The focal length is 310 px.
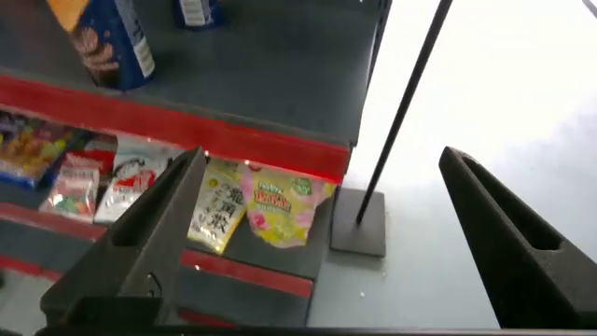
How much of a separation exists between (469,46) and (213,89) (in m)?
2.198

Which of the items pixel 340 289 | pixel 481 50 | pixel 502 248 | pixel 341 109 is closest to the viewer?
pixel 502 248

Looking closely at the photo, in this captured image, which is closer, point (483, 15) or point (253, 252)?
point (253, 252)

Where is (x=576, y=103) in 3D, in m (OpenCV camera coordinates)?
(1.598, -0.373, 1.764)

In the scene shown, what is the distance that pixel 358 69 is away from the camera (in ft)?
1.163

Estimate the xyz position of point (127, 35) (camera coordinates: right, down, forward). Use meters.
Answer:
(-0.159, -0.123, 0.283)

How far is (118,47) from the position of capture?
283 millimetres

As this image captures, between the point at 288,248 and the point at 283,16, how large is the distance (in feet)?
1.441

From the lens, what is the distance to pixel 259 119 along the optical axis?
293 mm

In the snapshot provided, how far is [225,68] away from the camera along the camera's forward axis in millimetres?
346

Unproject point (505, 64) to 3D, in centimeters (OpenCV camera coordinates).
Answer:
(129.9, -64.7, 192.0)

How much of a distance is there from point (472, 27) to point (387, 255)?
1.806m

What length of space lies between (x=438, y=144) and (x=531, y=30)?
1.328 meters

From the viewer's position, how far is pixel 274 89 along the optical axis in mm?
326

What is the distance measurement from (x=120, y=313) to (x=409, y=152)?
1.579 m

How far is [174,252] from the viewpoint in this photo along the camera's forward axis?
0.095 m

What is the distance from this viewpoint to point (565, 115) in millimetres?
1716

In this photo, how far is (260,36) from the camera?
0.395m

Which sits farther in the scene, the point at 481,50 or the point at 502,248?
the point at 481,50

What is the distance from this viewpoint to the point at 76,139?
0.766 m

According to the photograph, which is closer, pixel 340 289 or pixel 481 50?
pixel 340 289

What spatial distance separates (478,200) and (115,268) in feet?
0.341

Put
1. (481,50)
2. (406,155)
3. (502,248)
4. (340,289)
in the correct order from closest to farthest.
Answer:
(502,248) → (340,289) → (406,155) → (481,50)
